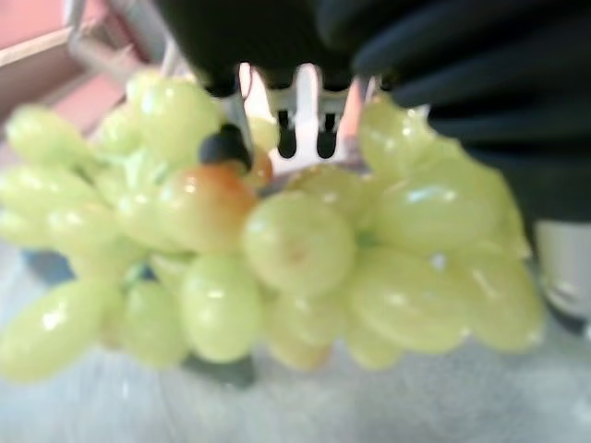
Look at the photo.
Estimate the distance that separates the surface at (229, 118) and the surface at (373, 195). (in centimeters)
5.6
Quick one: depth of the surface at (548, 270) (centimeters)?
8.4
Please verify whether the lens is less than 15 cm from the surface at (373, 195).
yes
